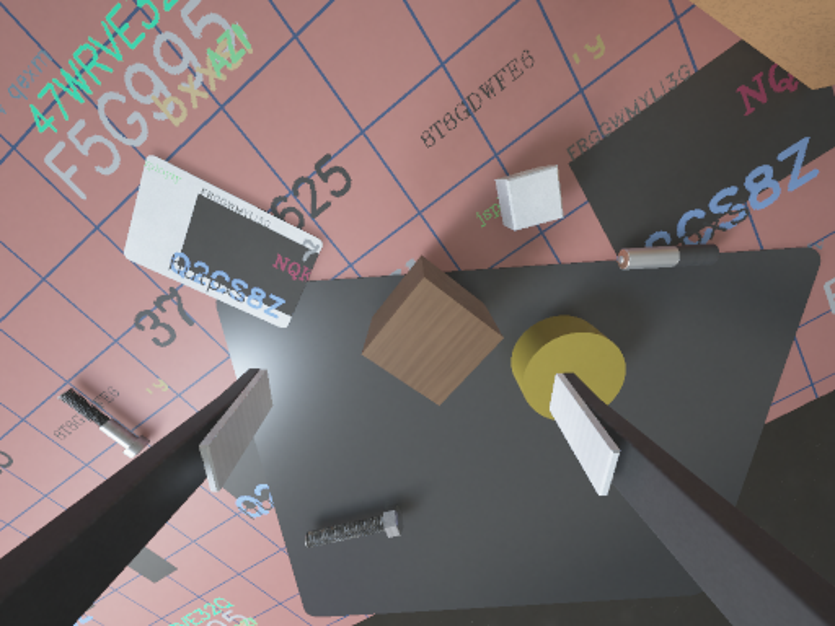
### Gripper pointing at the block at (530, 198) with under 40 mm of offset from its axis?
A: Yes
B: No
B

### how far to the card at (219, 243) from gripper tips in each direction
A: 96 mm right, 38 mm up and 70 mm forward
B: 96 mm left, 38 mm up and 70 mm forward
C: 96 mm right, 38 mm down and 70 mm forward
D: 96 mm left, 38 mm down and 70 mm forward
B

### Does the hand have to go higher or lower in its camera image to point at the bolt at (357, 529)?
A: up
B: down
B

### Could you work out the full three-part move from my fingertips to the battery at (667, 256)?
A: 124 mm right, 33 mm down and 63 mm forward
B: 124 mm right, 33 mm up and 63 mm forward
C: 124 mm left, 33 mm down and 63 mm forward
D: 124 mm left, 33 mm up and 63 mm forward
B

### Is the bolt at (357, 529) positioned to the left or right of the gripper in this frame?
A: left
B: right
A

### Is the cylinder at (566, 354) less than 40 mm from where the fingers end?
A: No
B: Yes
A

### The bolt at (105, 423) within 140 mm of the fingers' ends?
A: No
B: Yes
A

